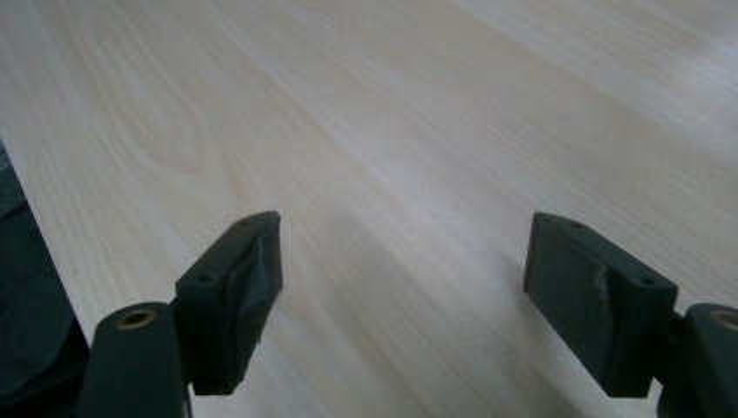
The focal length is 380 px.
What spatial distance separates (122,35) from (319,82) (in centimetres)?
11.5

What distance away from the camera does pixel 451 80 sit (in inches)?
5.80

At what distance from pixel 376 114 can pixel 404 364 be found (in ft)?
0.295

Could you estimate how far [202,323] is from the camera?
2.48 inches

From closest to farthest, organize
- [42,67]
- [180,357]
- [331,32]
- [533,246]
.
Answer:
[180,357] → [533,246] → [331,32] → [42,67]

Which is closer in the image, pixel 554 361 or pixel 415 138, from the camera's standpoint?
pixel 554 361

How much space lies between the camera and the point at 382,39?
162 millimetres

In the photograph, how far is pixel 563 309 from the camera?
0.080m

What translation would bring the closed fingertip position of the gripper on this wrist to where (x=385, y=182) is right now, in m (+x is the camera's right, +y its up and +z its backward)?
(-0.003, 0.016, -0.022)

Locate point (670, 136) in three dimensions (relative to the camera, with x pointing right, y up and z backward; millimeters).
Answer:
(101, 24, -125)

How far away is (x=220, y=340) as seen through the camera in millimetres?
64

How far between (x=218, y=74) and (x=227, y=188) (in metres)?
0.061

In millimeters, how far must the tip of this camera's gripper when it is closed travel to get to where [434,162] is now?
35

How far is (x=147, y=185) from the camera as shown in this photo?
149 millimetres

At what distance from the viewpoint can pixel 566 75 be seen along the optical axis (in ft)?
0.460

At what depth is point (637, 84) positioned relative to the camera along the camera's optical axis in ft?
0.441

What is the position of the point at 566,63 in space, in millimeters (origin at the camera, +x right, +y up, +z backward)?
(75, 55, -143)

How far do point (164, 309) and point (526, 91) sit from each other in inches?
5.32

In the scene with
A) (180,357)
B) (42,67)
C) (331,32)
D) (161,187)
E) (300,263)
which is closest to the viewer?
(180,357)

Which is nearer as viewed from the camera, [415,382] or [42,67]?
[415,382]

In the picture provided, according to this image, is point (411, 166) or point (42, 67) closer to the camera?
point (411, 166)

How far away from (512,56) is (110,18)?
204mm

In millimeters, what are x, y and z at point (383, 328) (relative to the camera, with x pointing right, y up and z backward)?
(5, -36, -114)

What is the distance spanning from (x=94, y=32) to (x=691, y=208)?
27.1 centimetres

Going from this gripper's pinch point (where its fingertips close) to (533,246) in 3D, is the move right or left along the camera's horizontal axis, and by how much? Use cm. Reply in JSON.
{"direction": "right", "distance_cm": 3.0}

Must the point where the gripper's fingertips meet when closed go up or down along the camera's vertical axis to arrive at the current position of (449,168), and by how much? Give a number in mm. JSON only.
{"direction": "up", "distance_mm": 21}

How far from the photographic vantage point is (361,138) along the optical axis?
0.468 ft
